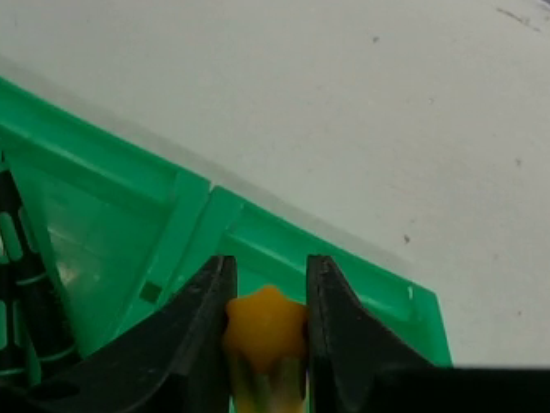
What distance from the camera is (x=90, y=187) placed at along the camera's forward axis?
29.1 centimetres

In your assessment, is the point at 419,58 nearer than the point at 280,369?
No

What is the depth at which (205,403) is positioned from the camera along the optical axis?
93 millimetres

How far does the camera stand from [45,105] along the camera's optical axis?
0.894 feet

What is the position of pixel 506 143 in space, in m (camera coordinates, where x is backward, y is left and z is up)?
(-0.350, -0.128, 0.035)

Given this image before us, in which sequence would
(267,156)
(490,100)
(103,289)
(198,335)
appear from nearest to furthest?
(198,335), (103,289), (267,156), (490,100)

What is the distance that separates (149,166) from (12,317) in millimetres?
88

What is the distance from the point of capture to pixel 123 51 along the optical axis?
0.315 meters

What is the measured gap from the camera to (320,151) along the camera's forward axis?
0.329 meters

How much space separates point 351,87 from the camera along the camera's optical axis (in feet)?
1.100

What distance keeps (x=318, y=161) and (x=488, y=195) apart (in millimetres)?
97

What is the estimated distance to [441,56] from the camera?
34.7cm

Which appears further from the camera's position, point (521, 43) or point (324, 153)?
point (521, 43)

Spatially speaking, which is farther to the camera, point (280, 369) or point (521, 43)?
point (521, 43)

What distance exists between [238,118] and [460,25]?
0.137 metres

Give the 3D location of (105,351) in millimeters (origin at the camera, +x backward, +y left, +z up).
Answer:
(-91, 24, -20)

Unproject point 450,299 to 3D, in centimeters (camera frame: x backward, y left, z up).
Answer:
(-33.6, -9.3, -4.9)

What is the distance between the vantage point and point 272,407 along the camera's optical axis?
120mm

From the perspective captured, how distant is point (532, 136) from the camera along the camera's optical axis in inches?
13.91

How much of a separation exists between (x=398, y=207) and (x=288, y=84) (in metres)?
0.086

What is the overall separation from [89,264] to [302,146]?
4.68 inches

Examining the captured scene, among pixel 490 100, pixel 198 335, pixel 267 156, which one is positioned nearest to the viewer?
pixel 198 335

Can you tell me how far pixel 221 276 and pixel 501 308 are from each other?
0.253 meters
